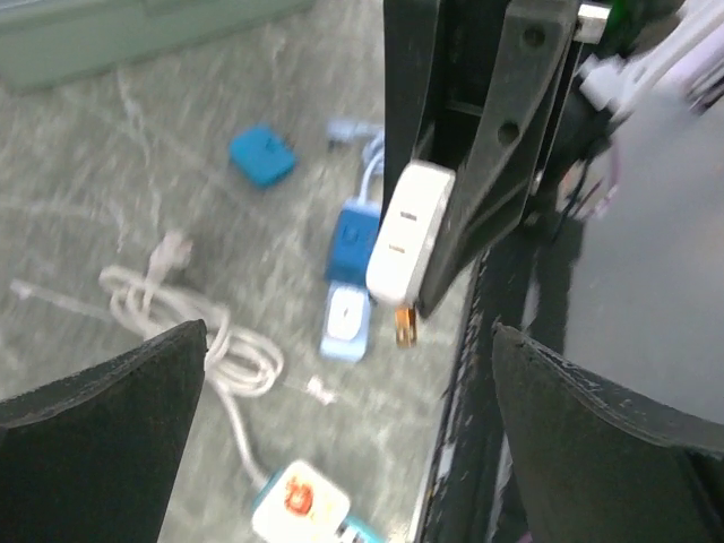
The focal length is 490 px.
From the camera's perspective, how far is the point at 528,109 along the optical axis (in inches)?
6.97

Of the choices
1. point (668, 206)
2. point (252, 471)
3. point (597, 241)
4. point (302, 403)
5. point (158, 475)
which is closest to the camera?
point (158, 475)

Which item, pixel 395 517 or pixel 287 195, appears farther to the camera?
pixel 287 195

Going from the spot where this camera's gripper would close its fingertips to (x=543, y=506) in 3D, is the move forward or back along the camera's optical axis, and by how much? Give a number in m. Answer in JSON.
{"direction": "back", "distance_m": 0.046}

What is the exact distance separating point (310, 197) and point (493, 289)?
0.24 metres

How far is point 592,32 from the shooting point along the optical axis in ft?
0.58

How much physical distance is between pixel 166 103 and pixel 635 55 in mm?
488

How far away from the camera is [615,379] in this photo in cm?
55.5

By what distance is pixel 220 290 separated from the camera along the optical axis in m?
0.50

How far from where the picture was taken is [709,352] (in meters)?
0.60

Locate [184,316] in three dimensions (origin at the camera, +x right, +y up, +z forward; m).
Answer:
(-0.171, -0.043, 0.474)

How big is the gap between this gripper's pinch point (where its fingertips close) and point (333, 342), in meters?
0.33

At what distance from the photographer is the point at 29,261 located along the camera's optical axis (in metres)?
0.47

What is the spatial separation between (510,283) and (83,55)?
539mm

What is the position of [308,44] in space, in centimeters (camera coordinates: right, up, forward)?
(-7.1, 30.3, 65.3)

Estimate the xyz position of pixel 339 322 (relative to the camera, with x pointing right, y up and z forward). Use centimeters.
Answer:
(-2.0, -4.7, 44.3)

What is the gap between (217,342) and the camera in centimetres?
45.9

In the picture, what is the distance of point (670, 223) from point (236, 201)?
57.9 centimetres

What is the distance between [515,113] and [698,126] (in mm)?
769

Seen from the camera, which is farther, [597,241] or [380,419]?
[597,241]

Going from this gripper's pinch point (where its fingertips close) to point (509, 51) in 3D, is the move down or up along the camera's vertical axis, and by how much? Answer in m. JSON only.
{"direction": "up", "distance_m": 0.096}

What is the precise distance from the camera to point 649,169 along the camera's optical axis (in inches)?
27.45

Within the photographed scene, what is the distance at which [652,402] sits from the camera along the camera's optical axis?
0.291 feet

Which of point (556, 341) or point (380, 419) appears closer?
point (380, 419)

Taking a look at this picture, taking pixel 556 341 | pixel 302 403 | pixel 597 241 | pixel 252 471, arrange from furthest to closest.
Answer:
pixel 597 241, pixel 556 341, pixel 302 403, pixel 252 471

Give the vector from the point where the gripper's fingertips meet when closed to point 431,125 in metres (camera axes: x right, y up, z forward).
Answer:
(0.034, 0.081, 0.060)
